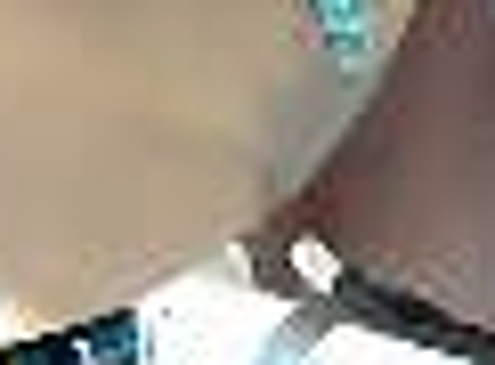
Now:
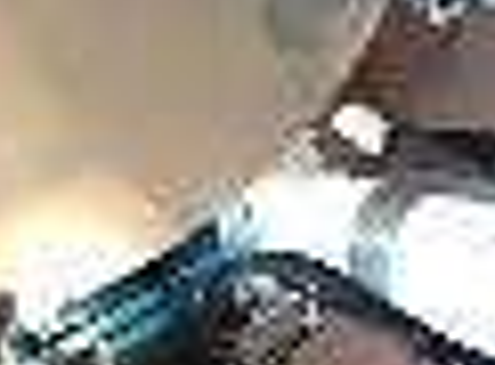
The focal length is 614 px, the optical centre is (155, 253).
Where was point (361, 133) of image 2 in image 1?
[309, 269]
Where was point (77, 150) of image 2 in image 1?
[4, 206]
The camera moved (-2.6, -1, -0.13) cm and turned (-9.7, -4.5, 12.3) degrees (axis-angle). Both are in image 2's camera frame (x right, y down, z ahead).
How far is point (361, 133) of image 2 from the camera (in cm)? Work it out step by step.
In image 1: (309, 269)
Lens distortion: too large to triangulate
Depth ≈ 159.4 cm
